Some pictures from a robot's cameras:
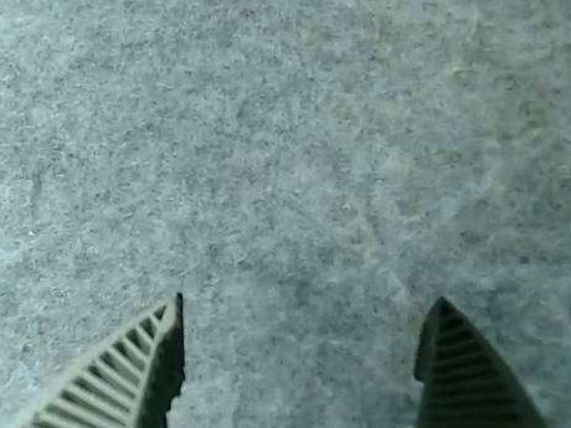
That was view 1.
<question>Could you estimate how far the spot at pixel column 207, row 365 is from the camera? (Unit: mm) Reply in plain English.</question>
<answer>The photo places the spot at pixel column 207, row 365 at a depth of 169 mm.</answer>
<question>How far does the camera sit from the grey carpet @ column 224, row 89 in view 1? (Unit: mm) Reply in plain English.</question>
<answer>The distance between the camera and the grey carpet @ column 224, row 89 in view 1 comes out to 193 mm.</answer>
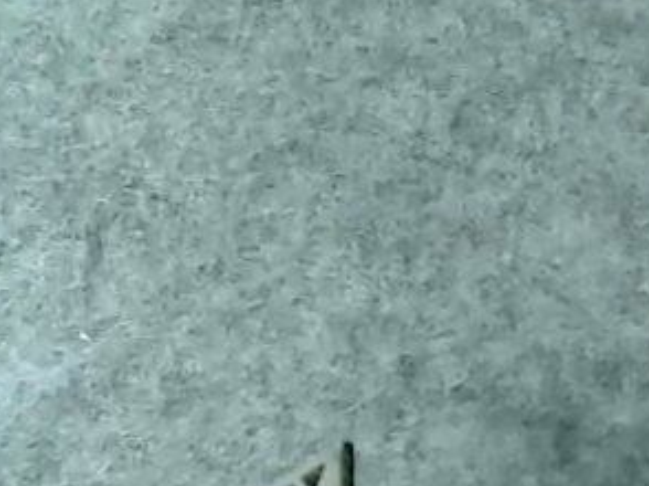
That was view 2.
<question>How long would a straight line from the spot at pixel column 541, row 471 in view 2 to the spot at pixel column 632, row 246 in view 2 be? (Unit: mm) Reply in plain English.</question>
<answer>In the real scene, the spot at pixel column 541, row 471 in view 2 and the spot at pixel column 632, row 246 in view 2 are separated by 43 mm, point to point.</answer>
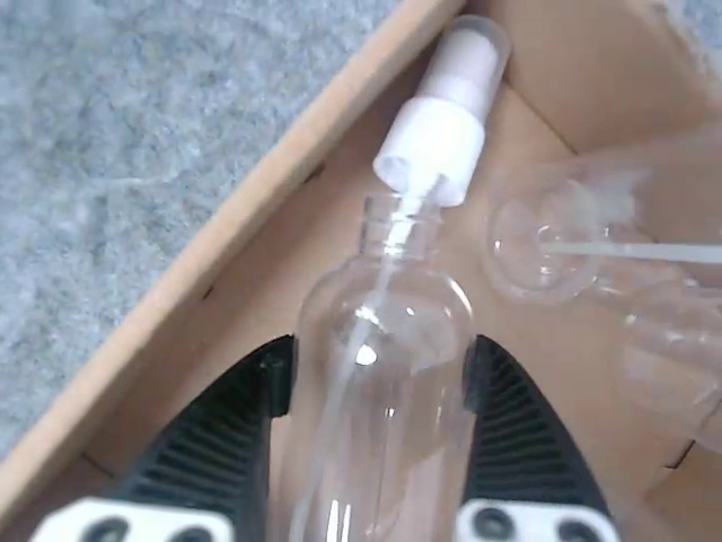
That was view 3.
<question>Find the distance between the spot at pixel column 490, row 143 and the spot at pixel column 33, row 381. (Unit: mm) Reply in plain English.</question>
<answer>In the real scene, the spot at pixel column 490, row 143 and the spot at pixel column 33, row 381 are separated by 140 mm, point to point.</answer>
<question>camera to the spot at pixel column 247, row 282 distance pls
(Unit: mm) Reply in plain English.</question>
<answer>Seen from the camera, the spot at pixel column 247, row 282 lies at a depth of 140 mm.</answer>
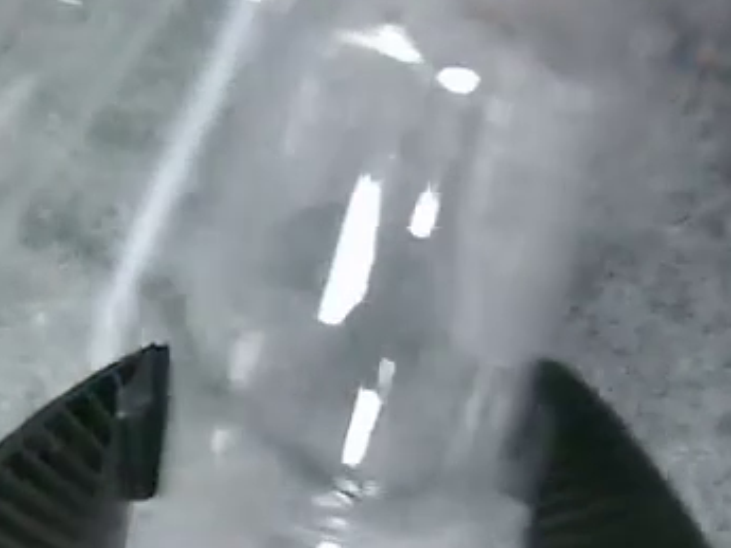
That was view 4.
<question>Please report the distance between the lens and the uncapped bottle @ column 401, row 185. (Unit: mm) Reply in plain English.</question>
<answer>From the lens, the uncapped bottle @ column 401, row 185 is about 141 mm away.</answer>
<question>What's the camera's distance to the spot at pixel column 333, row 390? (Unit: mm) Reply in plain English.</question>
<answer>As far as I can tell, the spot at pixel column 333, row 390 is 146 mm from the camera.</answer>
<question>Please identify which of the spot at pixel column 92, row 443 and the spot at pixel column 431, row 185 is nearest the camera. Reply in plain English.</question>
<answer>Looking at the spot at pixel column 92, row 443 and the spot at pixel column 431, row 185, what sits nearer the lens is the spot at pixel column 92, row 443.</answer>
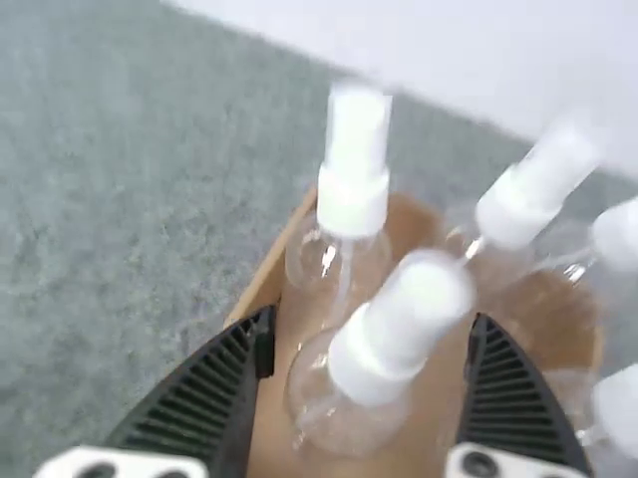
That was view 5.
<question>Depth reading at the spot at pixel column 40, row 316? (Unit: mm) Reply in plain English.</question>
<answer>The camera is separated from the spot at pixel column 40, row 316 by 235 mm.</answer>
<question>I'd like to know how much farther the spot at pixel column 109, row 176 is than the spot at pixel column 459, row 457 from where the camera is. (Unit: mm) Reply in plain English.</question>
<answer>The front-to-back separation from the spot at pixel column 459, row 457 back to the spot at pixel column 109, row 176 is 212 mm.</answer>
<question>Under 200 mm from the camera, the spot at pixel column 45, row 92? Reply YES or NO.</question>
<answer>NO</answer>
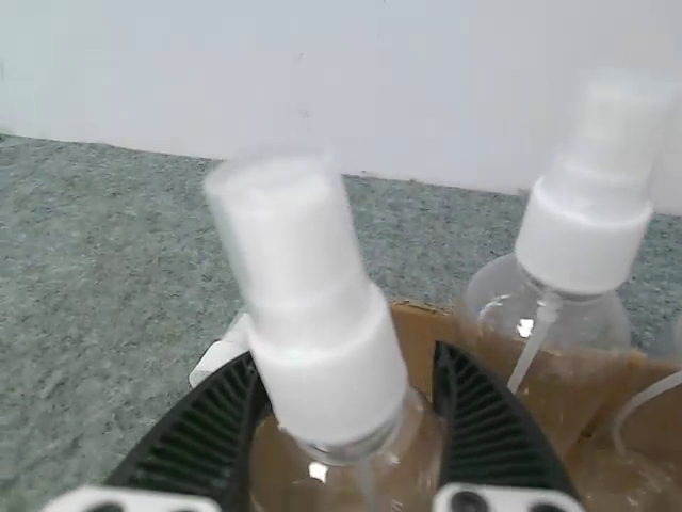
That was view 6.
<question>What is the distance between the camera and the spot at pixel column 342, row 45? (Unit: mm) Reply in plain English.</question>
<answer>The camera sees the spot at pixel column 342, row 45 at a depth of 264 mm.</answer>
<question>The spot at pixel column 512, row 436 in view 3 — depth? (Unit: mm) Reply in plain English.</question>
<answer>The spot at pixel column 512, row 436 in view 3 lies at roughly 98 mm from the camera.</answer>
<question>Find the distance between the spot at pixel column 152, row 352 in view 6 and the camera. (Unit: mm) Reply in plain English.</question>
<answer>The spot at pixel column 152, row 352 in view 6 is at a depth of 222 mm.</answer>
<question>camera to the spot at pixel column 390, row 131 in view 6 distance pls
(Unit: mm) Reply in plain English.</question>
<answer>The distance between the camera and the spot at pixel column 390, row 131 in view 6 comes out to 290 mm.</answer>
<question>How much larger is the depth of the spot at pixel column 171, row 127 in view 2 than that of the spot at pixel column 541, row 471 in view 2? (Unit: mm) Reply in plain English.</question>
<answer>Measured from the camera, the spot at pixel column 171, row 127 in view 2 sits behind the spot at pixel column 541, row 471 in view 2 by 42 mm.</answer>
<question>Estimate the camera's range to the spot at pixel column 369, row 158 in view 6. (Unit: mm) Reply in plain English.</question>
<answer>The spot at pixel column 369, row 158 in view 6 lies at roughly 303 mm from the camera.</answer>
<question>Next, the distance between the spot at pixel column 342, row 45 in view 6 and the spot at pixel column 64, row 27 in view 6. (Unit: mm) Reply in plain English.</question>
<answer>The spot at pixel column 342, row 45 in view 6 and the spot at pixel column 64, row 27 in view 6 are 173 mm apart.</answer>
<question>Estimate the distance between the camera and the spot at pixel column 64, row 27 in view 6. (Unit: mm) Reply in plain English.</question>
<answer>The camera sees the spot at pixel column 64, row 27 in view 6 at a depth of 292 mm.</answer>
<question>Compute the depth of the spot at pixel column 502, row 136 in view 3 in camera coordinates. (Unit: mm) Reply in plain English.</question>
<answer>As far as I can tell, the spot at pixel column 502, row 136 in view 3 is 148 mm from the camera.</answer>
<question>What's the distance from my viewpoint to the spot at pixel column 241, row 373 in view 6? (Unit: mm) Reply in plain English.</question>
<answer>Seen from the camera, the spot at pixel column 241, row 373 in view 6 lies at a depth of 105 mm.</answer>
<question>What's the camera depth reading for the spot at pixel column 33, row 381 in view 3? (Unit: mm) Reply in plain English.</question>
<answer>From where the picture was taken, the spot at pixel column 33, row 381 in view 3 is about 134 mm away.</answer>
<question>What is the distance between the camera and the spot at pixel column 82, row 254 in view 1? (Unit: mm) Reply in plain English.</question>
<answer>The camera is separated from the spot at pixel column 82, row 254 in view 1 by 182 mm.</answer>
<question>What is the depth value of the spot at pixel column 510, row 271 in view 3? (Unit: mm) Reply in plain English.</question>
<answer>Looking through the camera, the spot at pixel column 510, row 271 in view 3 is about 151 mm away.</answer>
